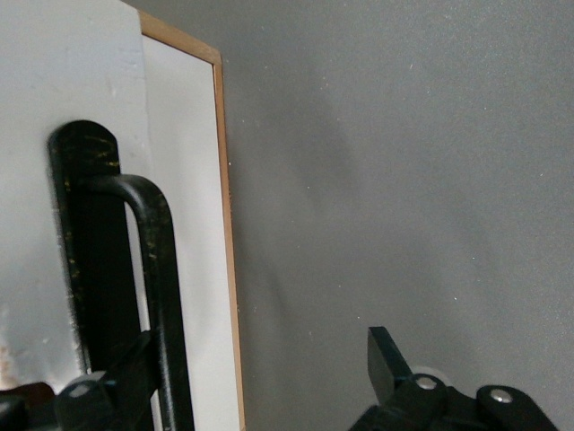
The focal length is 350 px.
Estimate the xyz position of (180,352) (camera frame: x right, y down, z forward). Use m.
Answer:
(-0.042, 0.052, 0.135)

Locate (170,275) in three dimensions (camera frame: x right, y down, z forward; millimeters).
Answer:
(-44, 20, 127)

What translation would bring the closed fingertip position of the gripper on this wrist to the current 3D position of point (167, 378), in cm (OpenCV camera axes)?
(-3.6, -0.2, -3.4)

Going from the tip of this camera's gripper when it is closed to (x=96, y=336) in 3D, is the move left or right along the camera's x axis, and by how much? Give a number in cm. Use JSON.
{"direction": "left", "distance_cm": 6.9}

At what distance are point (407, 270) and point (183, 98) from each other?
20.0 cm

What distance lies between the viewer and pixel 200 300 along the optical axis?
0.255 metres

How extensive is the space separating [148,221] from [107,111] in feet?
0.203

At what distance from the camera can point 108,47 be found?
0.148 m

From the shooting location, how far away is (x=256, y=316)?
31.1 cm

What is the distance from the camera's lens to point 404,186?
248 mm

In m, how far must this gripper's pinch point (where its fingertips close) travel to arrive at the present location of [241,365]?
0.182

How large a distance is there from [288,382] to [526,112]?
278 millimetres

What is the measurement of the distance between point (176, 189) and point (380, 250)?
153 millimetres

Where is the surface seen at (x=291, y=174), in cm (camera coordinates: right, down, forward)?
(0.1, -3.5, 27.6)

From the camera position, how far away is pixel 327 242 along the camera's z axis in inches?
10.84

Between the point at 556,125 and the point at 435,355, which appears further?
the point at 435,355

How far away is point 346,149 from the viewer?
257 mm

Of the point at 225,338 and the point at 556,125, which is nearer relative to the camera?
the point at 556,125

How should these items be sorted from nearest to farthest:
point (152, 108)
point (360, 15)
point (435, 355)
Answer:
1. point (152, 108)
2. point (360, 15)
3. point (435, 355)

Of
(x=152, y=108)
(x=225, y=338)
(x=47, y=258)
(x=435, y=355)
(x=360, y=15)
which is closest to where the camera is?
(x=47, y=258)

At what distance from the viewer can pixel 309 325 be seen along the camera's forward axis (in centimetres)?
29.4

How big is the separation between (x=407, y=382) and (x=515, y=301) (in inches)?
6.88

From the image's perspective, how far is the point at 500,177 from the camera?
0.227m

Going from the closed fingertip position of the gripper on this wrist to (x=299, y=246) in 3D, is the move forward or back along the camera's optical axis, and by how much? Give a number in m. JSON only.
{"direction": "forward", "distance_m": 0.120}

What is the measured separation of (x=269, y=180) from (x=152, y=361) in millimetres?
174

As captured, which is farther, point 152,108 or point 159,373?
point 152,108

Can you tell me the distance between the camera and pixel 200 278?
0.837 feet
